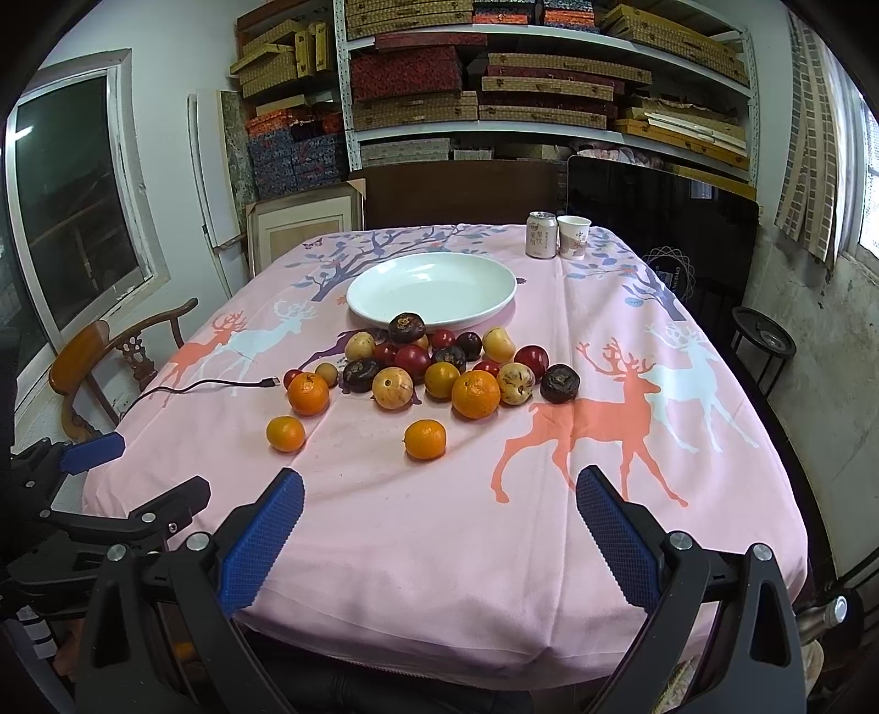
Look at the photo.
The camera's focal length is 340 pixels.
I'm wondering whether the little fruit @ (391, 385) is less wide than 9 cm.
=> Yes
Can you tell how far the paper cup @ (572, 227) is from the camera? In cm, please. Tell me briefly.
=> 59.8 cm.
